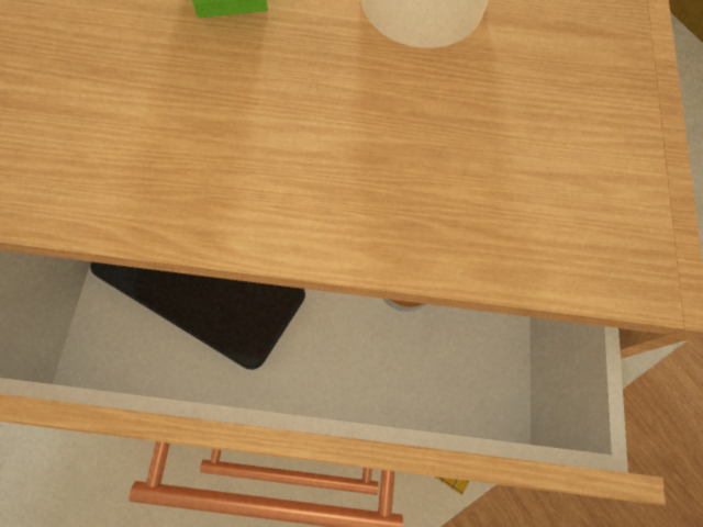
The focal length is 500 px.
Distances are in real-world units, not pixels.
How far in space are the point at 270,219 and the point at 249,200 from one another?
0.59 inches

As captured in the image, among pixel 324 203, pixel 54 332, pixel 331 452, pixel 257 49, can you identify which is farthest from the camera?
pixel 54 332

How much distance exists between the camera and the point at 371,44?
0.951 ft

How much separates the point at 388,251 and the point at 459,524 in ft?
3.543

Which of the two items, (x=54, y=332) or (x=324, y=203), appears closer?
(x=324, y=203)

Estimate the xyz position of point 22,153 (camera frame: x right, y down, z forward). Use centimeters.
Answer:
(-16.9, -5.7, 25.6)

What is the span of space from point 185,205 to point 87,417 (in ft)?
0.357

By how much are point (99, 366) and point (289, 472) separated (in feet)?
0.585

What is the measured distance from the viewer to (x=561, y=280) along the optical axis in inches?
9.66

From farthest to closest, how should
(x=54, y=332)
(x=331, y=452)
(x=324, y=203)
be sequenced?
(x=54, y=332)
(x=324, y=203)
(x=331, y=452)

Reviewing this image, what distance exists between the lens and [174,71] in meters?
0.277

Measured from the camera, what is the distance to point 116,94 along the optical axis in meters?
0.271

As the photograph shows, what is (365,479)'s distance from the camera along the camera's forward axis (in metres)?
0.428

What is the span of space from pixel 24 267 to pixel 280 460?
1.017ft

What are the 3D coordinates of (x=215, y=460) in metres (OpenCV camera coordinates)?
(-0.116, 0.169, 0.428)

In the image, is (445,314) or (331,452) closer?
(331,452)

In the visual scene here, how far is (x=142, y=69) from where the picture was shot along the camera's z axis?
27.7 centimetres

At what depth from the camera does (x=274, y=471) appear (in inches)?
16.77

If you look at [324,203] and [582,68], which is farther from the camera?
[582,68]

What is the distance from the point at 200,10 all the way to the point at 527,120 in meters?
0.196

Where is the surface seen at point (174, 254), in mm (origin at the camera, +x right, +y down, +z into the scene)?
(-86, -5, 241)

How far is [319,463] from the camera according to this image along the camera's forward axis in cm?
51.2

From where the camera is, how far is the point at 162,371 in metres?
0.370
